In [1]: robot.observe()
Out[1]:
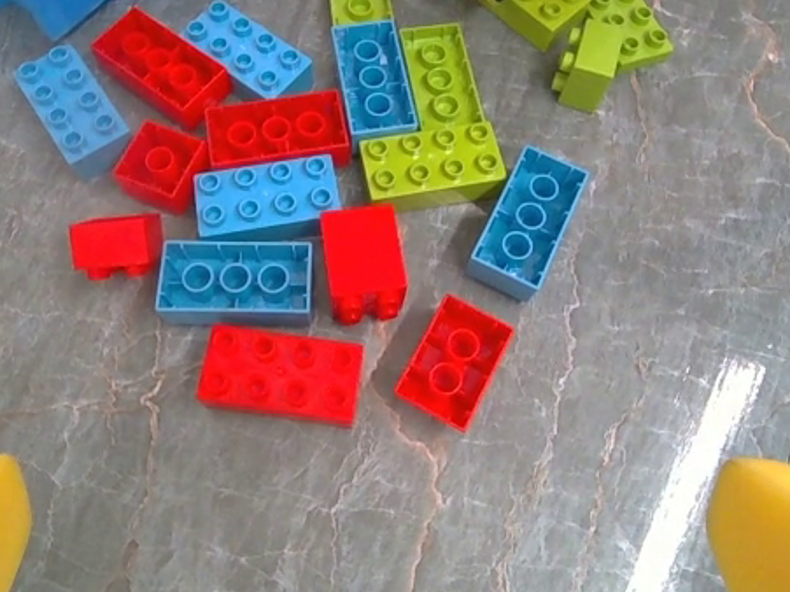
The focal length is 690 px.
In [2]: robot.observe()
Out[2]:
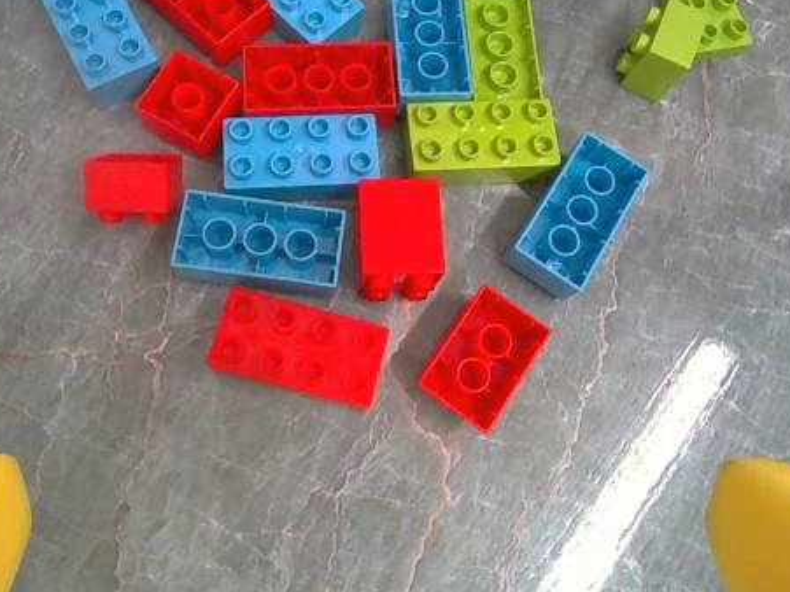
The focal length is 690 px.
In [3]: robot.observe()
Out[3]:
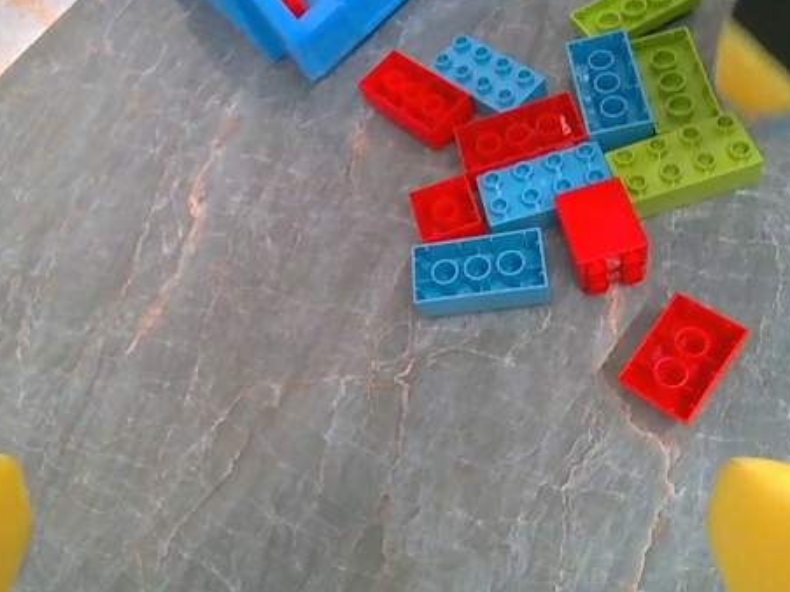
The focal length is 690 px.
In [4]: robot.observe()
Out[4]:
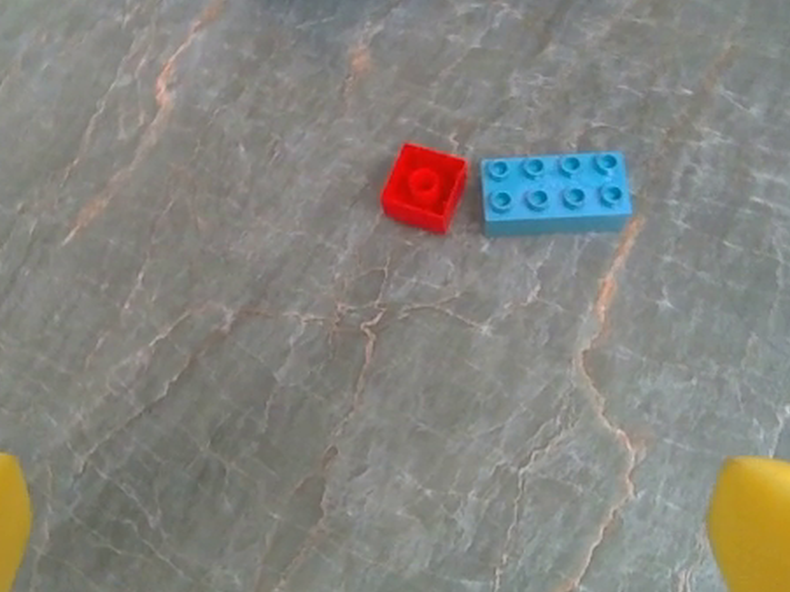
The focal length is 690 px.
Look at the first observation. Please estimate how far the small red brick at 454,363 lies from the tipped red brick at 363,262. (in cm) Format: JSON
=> {"answer_cm": 5.6}
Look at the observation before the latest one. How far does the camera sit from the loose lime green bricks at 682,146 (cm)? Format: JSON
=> {"answer_cm": 33.1}
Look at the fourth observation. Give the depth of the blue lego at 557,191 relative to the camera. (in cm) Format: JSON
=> {"answer_cm": 30.9}
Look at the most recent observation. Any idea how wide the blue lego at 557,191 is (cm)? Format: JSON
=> {"answer_cm": 3.5}
